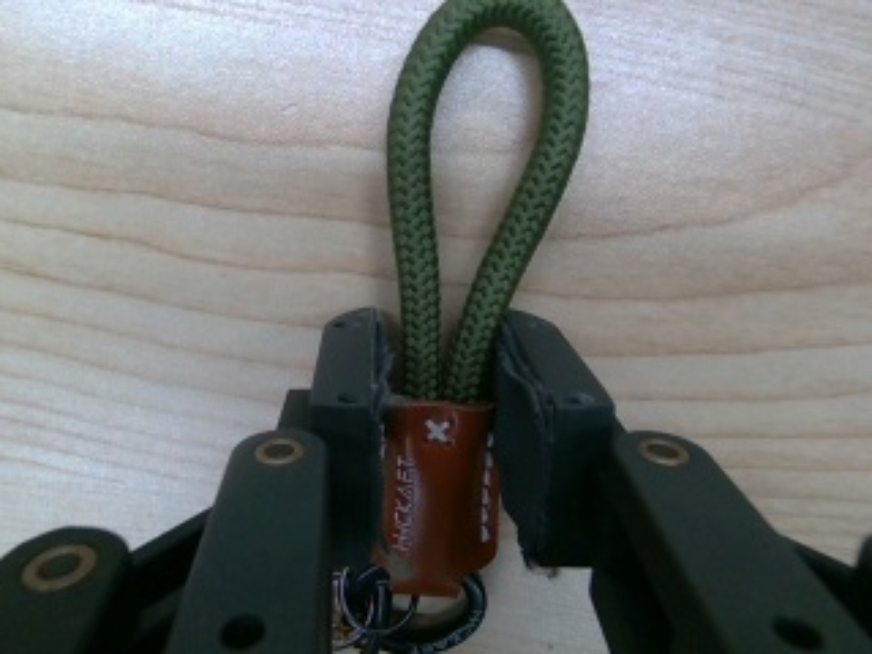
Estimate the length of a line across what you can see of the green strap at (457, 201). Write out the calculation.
Actual size: about 2.3 cm
Edge pixels: (391, 201), (557, 201)
Size in pixels = 557 - 391 = 166 px
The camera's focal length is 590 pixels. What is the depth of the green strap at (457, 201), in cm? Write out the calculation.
Distance from the camera = focal length * actual size / size in pixels = 590 * 2.3 / 166 = 8.2 cm
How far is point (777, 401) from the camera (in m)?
0.111
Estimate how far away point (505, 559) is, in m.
0.114
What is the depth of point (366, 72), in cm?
9.8
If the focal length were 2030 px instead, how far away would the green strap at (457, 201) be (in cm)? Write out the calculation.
Distance from the camera = focal length * actual size / size in pixels = 2030 * 2.3 / 166 = 28.1 cm
